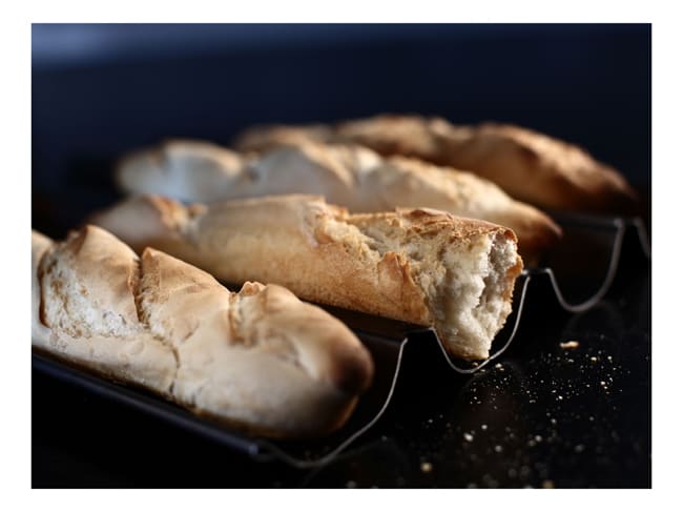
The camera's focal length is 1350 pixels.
**Question:** Check: point (462, 314) nearer than 0.4 m to camera? Answer yes or no.
**Answer:** No.

**Question:** How far is the metal baking tray near (415, 346) located from point (462, 314) in meters?
**Answer:** I'd say 0.042 m.

**Question:** Can you tell how far the metal baking tray is from the camera in meters?
**Answer:** I'd estimate 0.743 m.

**Question:** Camera-to-point (348, 282) range in meters?
**Answer:** It's 0.797 m away.

**Question:** Guess how far point (606, 406) is from the lens. [meters]
**Answer:** I'd say 0.744 m.

**Question:** For this image, determine the depth of point (537, 245). [meters]
**Answer:** Its depth is about 0.880 m.

